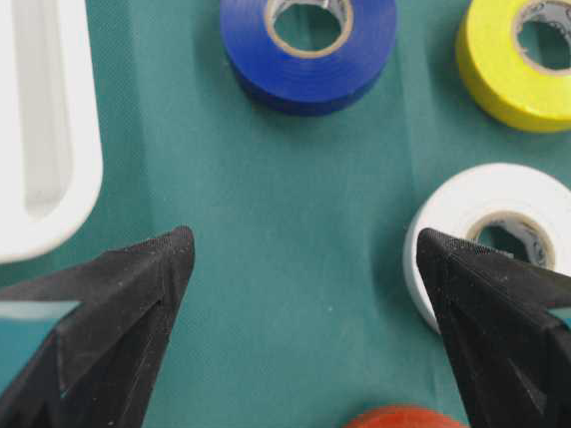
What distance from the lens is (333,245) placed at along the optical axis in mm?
266

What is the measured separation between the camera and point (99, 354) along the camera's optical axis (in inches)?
4.07

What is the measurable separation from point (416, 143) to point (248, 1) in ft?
0.31

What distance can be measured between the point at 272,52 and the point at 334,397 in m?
0.14

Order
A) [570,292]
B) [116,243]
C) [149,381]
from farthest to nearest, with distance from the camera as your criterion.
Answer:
[116,243]
[149,381]
[570,292]

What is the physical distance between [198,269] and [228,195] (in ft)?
0.11

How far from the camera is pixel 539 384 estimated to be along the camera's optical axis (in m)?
0.10

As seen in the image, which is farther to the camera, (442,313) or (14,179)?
(14,179)

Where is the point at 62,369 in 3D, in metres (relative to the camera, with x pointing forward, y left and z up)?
(0.091, 0.032, -0.022)

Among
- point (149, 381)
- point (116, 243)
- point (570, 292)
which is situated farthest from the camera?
point (116, 243)

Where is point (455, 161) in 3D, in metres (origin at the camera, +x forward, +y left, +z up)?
(0.274, -0.074, 0.023)

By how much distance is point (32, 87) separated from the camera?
0.27m

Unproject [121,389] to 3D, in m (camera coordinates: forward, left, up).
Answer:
(0.128, 0.033, -0.035)

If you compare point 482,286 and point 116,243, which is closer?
point 482,286

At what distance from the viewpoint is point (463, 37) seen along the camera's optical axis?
10.60 inches

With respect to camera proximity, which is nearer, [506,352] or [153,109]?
[506,352]

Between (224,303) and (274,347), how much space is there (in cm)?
2.7

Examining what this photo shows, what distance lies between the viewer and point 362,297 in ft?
0.86

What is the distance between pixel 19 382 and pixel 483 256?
3.59 inches

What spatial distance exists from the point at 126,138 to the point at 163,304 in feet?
0.48

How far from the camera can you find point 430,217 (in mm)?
251

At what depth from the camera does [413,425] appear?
23.7 centimetres

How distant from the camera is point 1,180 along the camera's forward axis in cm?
26.5
